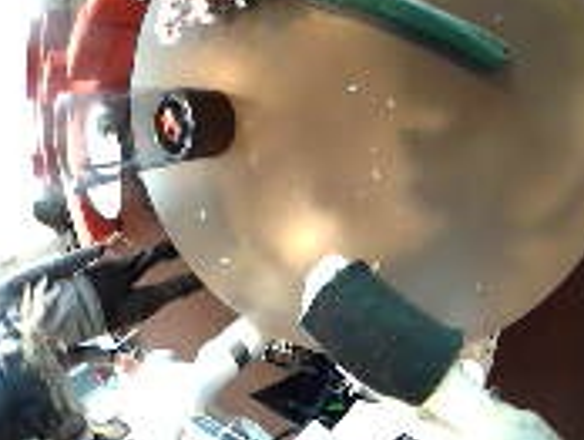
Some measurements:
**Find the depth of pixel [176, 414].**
It's 36.2 centimeters away.

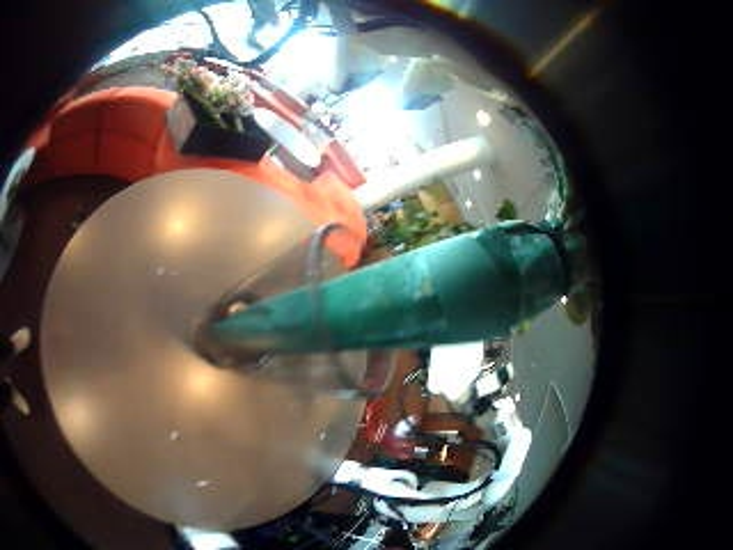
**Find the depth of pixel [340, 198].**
It's 189.7 centimeters away.

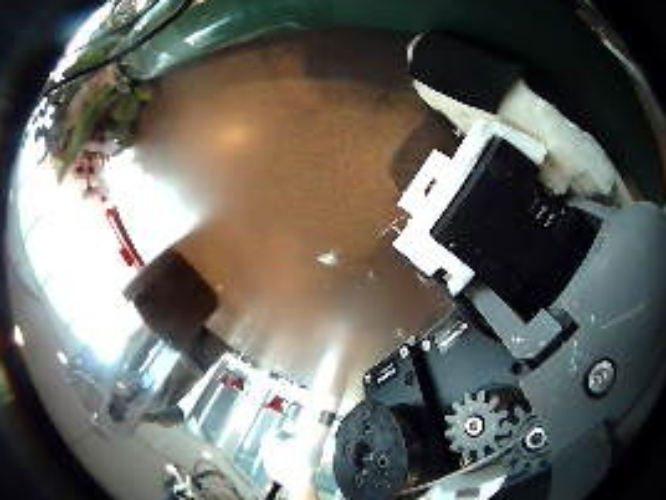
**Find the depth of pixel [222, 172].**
It's 9.3 centimeters away.

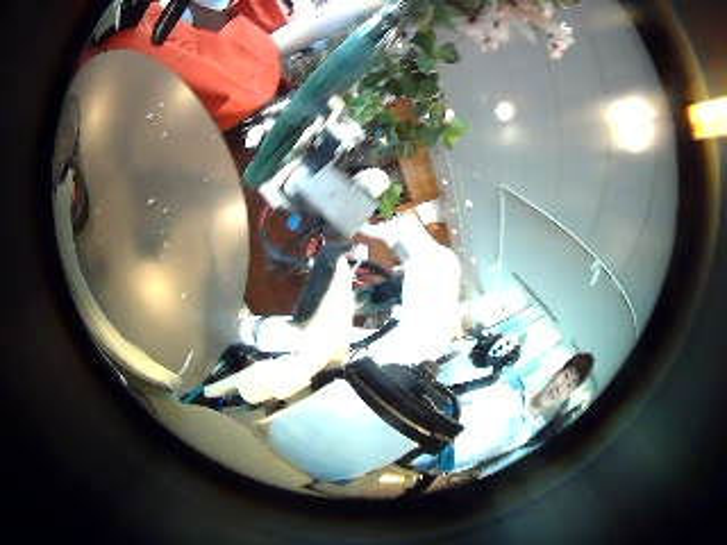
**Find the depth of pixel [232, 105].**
It's 99.9 centimeters away.

